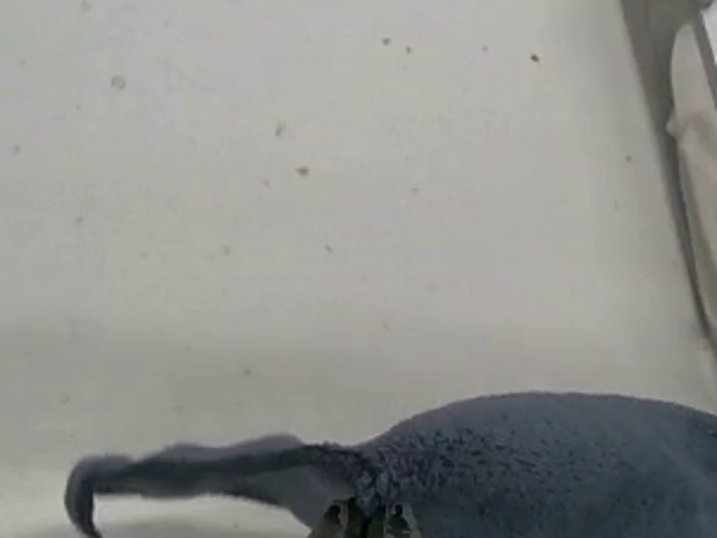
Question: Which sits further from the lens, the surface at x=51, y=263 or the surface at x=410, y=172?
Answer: The surface at x=410, y=172.

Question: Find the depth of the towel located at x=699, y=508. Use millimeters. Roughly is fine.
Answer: 210 millimeters.

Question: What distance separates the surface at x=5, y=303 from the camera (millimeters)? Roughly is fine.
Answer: 447 millimeters.

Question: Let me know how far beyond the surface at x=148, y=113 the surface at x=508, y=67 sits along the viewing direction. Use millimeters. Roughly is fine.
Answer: 118 millimeters.

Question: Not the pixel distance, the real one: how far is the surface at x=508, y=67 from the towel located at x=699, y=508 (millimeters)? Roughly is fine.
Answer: 463 millimeters.

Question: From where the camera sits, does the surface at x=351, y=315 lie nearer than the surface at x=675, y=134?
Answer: Yes.

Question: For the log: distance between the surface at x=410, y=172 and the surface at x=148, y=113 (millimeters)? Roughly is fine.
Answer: 155 millimeters.

